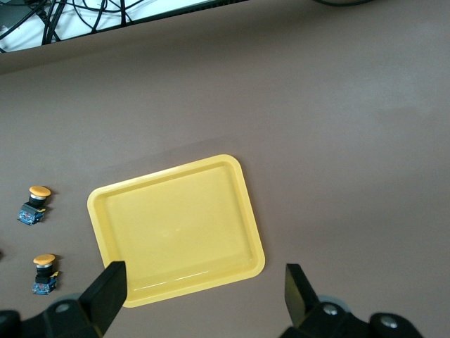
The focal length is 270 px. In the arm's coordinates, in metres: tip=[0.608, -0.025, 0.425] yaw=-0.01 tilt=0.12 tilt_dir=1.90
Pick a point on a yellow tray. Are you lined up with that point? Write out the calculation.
Yellow tray: at (180, 224)
Where the gripper would land: (228, 197)
Error right in the image ≈ -0.106 m
Error up in the image ≈ -0.059 m
Image right, in the arm's axes = (cos(yaw), sin(yaw)) = (cos(-0.01), sin(-0.01)) = (1.000, -0.010)
Image up, in the arm's axes = (-sin(yaw), cos(yaw)) = (0.010, 1.000)
Move = error right × image right + error up × image up = -0.106 × (1.000, -0.010) + (-0.059) × (0.010, 1.000) = (-0.107, -0.058) m
New position = tip + move = (0.608, -0.025) + (-0.107, -0.058) = (0.501, -0.083) m
Distance to move = √((-0.107)² + (-0.058)²) = 0.122 m
Lined up (within 0.02 m)? 0.122 ≥ 0.02, so no
